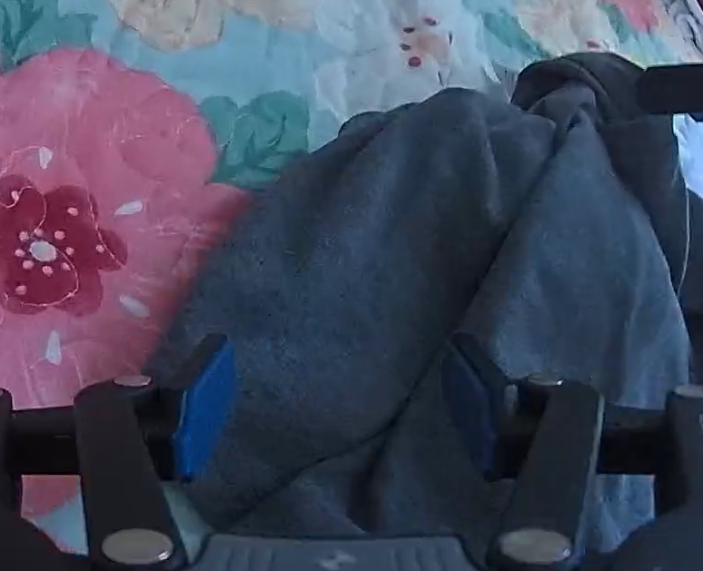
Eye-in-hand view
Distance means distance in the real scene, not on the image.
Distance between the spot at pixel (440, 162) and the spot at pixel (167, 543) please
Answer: Best guess: 19.2 centimetres.
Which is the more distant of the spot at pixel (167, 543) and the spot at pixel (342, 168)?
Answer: I think the spot at pixel (342, 168).
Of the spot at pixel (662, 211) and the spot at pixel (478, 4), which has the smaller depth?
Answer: The spot at pixel (662, 211) sits closer.
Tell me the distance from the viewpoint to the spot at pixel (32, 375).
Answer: It's about 16.5 centimetres away.
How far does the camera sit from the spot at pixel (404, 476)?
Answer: About 19.2 centimetres from the camera.
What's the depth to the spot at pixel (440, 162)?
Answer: Around 23.6 centimetres.
